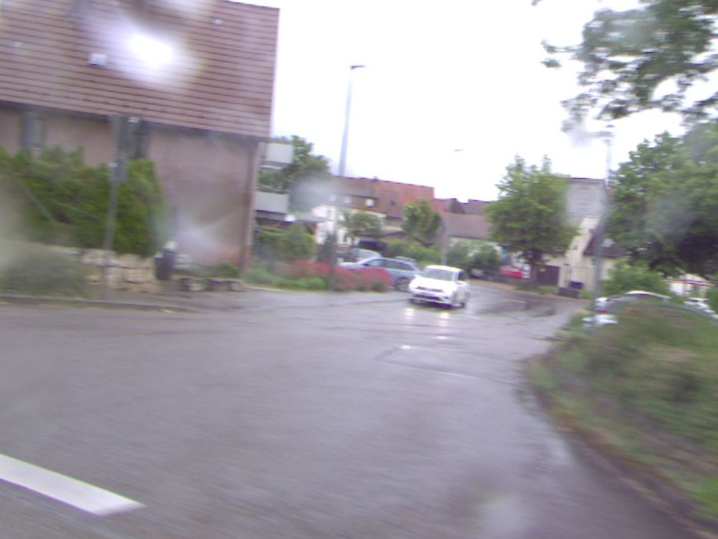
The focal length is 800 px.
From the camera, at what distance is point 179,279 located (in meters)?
27.0

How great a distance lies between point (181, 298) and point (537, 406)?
502 inches

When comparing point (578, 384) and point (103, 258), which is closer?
point (578, 384)

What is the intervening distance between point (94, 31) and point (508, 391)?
26611 millimetres

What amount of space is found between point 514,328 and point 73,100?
56.0 ft

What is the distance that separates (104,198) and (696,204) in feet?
95.2

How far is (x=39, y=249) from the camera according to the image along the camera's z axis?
15.1m

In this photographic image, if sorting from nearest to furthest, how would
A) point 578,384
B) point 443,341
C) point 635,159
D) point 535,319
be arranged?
point 578,384
point 443,341
point 535,319
point 635,159

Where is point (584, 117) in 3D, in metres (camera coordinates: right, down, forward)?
(3.78, -2.46, 13.04)

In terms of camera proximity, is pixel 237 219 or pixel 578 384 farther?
pixel 237 219

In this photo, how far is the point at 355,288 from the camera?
3369 cm

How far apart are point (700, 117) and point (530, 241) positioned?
169 ft

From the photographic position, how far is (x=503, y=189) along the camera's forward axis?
66.9 metres

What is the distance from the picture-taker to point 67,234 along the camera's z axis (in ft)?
60.9

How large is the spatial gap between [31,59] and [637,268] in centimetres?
3394

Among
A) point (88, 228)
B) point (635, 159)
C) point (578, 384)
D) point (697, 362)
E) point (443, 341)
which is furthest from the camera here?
point (635, 159)

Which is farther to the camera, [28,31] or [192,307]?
[28,31]

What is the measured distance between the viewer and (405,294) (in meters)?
36.5

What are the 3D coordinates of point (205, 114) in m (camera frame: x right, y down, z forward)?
(-5.42, -5.44, 30.70)

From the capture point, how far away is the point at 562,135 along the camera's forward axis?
13.1 metres

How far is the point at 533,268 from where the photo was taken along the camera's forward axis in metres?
66.6

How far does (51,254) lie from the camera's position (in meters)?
15.2

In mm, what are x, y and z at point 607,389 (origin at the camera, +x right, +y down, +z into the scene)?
(2437, 1145, 7584)
